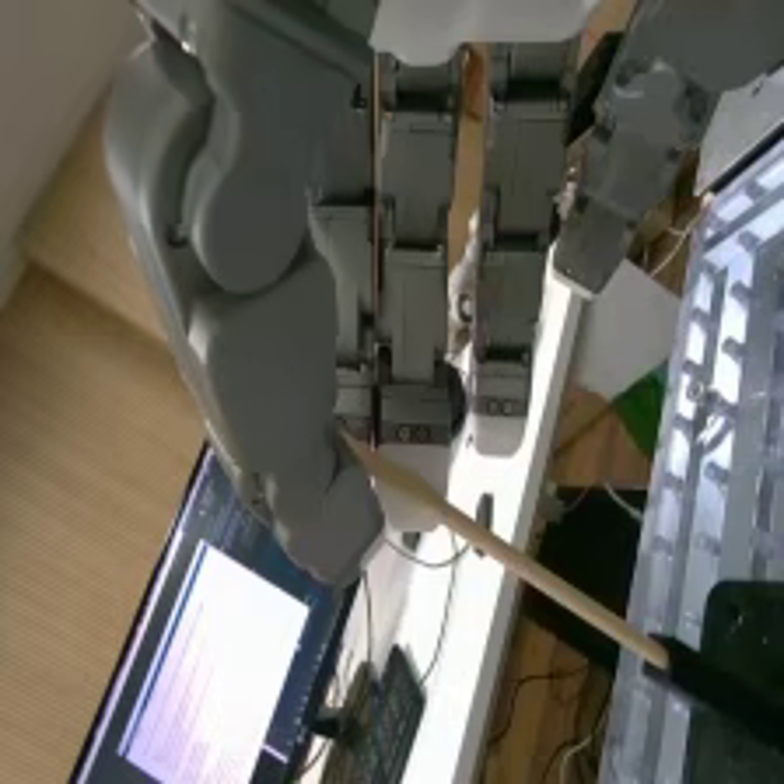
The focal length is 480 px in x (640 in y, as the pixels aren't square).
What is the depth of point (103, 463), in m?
2.359
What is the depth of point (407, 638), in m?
0.728
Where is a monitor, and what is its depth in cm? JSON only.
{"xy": [225, 670], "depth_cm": 78.5}
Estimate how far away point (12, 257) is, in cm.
227.0
